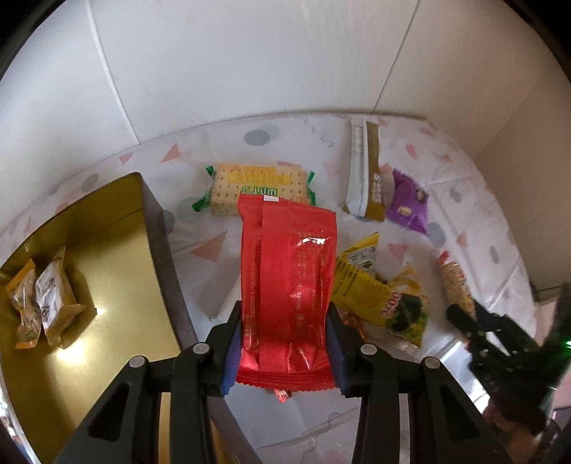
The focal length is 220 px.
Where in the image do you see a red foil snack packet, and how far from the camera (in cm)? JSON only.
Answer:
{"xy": [287, 286], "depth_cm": 10.4}

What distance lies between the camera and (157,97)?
181mm

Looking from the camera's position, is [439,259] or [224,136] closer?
[439,259]

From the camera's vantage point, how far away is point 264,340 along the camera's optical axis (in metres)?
0.097

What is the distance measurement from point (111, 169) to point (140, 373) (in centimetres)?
27.0

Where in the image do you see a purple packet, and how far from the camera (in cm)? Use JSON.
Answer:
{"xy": [409, 203], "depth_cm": 19.4}

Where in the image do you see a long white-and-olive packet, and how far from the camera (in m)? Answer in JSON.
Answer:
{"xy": [368, 178], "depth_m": 0.213}

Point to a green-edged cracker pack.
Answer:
(257, 189)

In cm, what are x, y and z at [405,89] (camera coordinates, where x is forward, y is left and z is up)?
(27.1, -21.9, 28.7)

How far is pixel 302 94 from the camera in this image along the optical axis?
9.93 inches

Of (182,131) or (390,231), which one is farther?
(182,131)

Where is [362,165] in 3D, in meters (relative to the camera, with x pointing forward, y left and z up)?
(0.222, -0.088, 0.094)

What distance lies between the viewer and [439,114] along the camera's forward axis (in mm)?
337

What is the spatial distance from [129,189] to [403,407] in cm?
31.7

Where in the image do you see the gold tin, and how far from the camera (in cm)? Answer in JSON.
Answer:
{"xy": [107, 271], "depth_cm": 16.0}

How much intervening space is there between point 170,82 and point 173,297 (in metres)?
0.233

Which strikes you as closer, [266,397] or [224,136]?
[266,397]

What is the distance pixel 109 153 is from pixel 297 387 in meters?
0.339

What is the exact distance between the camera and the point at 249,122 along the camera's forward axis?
248mm

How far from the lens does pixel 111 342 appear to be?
137 millimetres

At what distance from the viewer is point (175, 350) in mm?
146

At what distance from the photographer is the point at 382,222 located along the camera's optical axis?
209 mm
